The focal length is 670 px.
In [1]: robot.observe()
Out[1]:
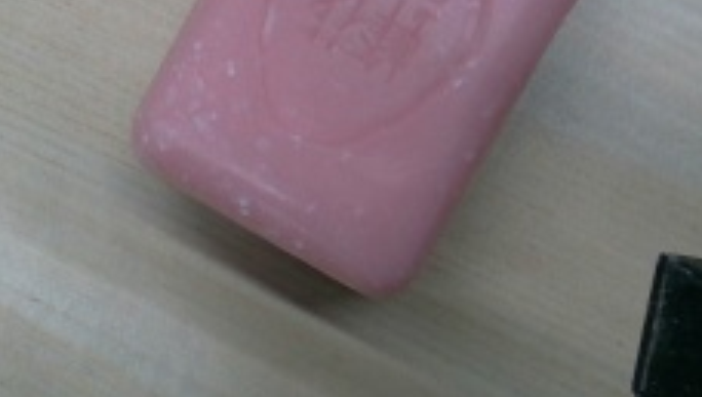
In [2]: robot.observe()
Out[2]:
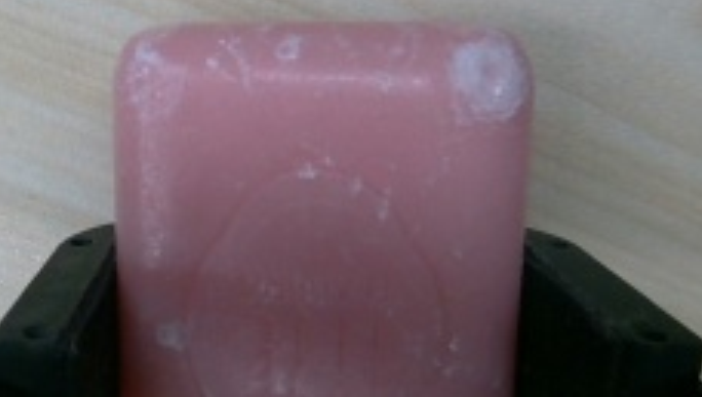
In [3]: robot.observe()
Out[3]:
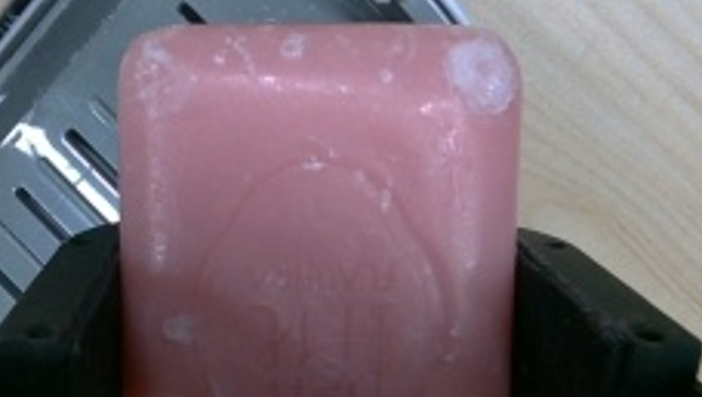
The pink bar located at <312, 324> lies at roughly 3in from the camera.
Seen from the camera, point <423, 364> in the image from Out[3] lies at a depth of 3in.
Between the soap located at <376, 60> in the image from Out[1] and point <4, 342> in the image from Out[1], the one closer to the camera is the soap located at <376, 60> in the image from Out[1].
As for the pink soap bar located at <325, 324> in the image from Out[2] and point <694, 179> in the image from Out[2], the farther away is point <694, 179> in the image from Out[2].
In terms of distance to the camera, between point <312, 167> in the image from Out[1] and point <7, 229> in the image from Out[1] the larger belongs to point <7, 229> in the image from Out[1].
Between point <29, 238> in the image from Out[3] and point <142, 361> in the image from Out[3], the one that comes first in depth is point <142, 361> in the image from Out[3].
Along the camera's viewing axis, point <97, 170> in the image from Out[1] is 5in out.
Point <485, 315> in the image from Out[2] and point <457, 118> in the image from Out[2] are 1in apart.
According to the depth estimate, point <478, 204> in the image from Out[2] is 3in from the camera.
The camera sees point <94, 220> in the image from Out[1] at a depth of 5in.
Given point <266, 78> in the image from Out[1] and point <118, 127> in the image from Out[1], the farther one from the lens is point <118, 127> in the image from Out[1].
